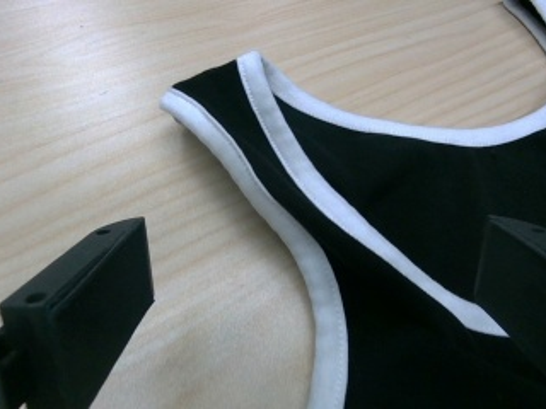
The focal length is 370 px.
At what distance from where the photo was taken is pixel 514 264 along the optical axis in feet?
0.260

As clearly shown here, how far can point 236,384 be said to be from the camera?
0.122m

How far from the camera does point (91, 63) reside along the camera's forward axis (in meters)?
0.198

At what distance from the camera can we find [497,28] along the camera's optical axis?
0.241 meters

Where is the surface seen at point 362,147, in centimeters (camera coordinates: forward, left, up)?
(16.7, -4.1, 2.6)

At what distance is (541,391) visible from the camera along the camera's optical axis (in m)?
0.103

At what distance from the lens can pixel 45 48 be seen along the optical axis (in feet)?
0.663

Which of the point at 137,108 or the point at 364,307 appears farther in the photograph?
the point at 137,108

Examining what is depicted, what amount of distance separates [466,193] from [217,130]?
0.356ft

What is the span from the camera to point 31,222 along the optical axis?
148mm

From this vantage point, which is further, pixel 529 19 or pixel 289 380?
pixel 529 19

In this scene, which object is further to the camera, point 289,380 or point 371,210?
point 371,210

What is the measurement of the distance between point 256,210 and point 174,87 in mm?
64

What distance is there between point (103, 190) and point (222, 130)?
6.0cm

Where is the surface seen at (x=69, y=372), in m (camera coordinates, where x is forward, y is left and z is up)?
(0.063, 0.034, -0.028)

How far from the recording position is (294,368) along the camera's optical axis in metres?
0.125

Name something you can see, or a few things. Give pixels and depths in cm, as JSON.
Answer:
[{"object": "strap", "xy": [265, 94], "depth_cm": 15.9}]
